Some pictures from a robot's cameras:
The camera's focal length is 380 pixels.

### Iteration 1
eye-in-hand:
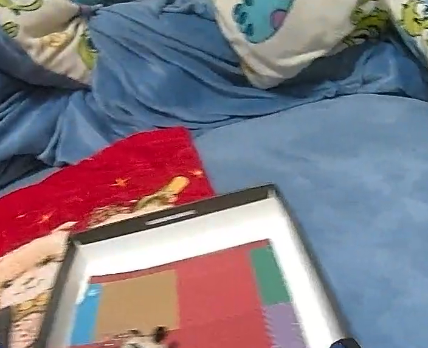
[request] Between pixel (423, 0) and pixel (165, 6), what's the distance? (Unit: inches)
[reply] 22.6 inches

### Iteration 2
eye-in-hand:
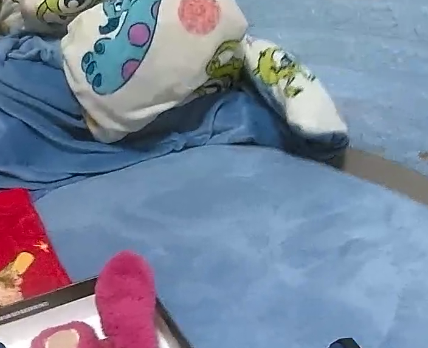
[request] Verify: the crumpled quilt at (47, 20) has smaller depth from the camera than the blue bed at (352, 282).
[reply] No
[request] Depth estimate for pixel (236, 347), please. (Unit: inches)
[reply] 11.0 inches
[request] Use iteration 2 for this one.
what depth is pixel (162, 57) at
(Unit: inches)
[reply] 24.2 inches
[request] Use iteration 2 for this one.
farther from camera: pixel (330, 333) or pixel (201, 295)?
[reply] Pixel (201, 295)
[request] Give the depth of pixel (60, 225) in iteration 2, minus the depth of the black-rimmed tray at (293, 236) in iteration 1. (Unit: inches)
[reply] 6.5 inches
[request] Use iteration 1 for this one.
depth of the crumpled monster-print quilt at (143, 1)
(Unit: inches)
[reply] 31.2 inches
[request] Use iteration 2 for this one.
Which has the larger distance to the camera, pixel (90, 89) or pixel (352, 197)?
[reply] Pixel (90, 89)
